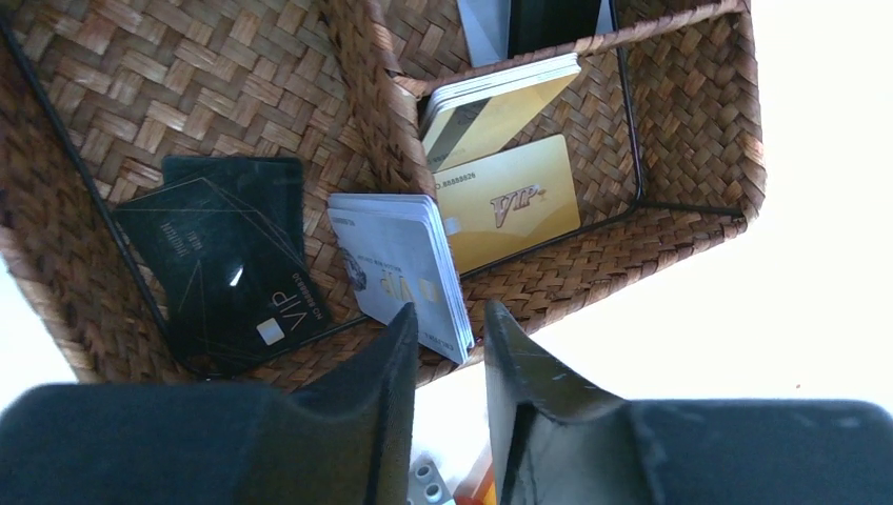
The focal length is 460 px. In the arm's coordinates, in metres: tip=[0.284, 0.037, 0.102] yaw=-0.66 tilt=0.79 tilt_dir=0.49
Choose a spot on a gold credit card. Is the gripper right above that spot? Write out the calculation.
Gold credit card: pixel (473, 128)
Spot straight below the gripper: (447, 306)
Offset right in the image ≈ 0.021 m
Offset up in the image ≈ 0.062 m
Image right, in the arm's axes = (cos(yaw), sin(yaw)) = (cos(-0.66), sin(-0.66)) = (0.790, -0.613)
Image up, in the arm's axes = (-sin(yaw), cos(yaw)) = (0.613, 0.790)
Move = offset right × image right + offset up × image up = 0.021 × (0.790, -0.613) + 0.062 × (0.613, 0.790) = (0.055, 0.036) m
Target = tip + move = (0.284, 0.037) + (0.055, 0.036) = (0.339, 0.073) m
Length of the move = √(0.055² + 0.036²) = 0.066 m
Lined up (within 0.02 m)? 0.066 ≥ 0.02, so no
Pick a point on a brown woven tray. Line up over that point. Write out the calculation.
Brown woven tray: pixel (181, 76)
Spot straight below the gripper: (447, 306)
Offset right in the image ≈ -0.085 m
Offset up in the image ≈ 0.085 m
Image right, in the arm's axes = (cos(yaw), sin(yaw)) = (cos(-0.66), sin(-0.66)) = (0.790, -0.613)
Image up, in the arm's axes = (-sin(yaw), cos(yaw)) = (0.613, 0.790)
Move = offset right × image right + offset up × image up = -0.085 × (0.790, -0.613) + 0.085 × (0.613, 0.790) = (-0.015, 0.119) m
Target = tip + move = (0.284, 0.037) + (-0.015, 0.119) = (0.269, 0.156) m
Length of the move = √((-0.015)² + 0.119²) = 0.120 m
Lined up before moving (within 0.02 m)? 0.120 ≥ 0.02, so no
